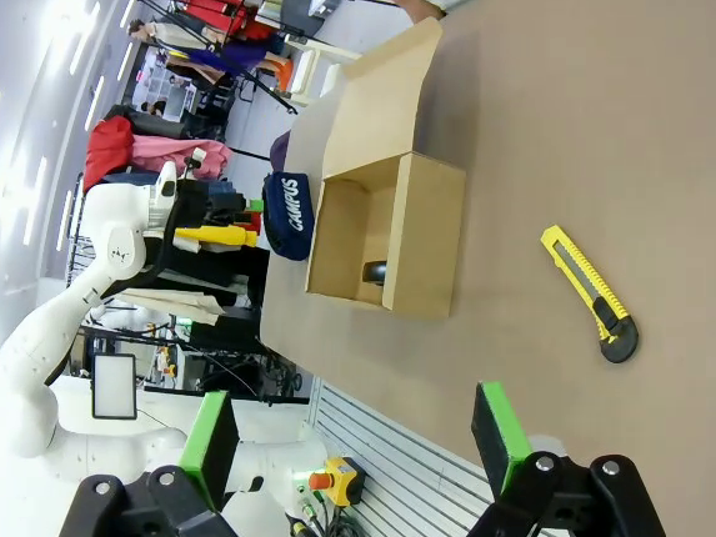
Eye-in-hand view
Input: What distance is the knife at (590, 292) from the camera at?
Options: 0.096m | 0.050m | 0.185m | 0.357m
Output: 0.357m
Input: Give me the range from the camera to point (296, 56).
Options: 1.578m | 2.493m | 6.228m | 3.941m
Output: 3.941m
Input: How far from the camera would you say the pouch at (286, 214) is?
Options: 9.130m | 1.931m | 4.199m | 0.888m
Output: 0.888m
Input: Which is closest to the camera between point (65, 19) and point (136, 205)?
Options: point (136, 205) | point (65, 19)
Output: point (136, 205)
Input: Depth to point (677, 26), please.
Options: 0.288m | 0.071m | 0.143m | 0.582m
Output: 0.288m
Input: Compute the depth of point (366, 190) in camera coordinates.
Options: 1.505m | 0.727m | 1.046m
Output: 0.727m
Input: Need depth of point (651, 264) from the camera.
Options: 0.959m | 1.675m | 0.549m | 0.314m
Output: 0.314m
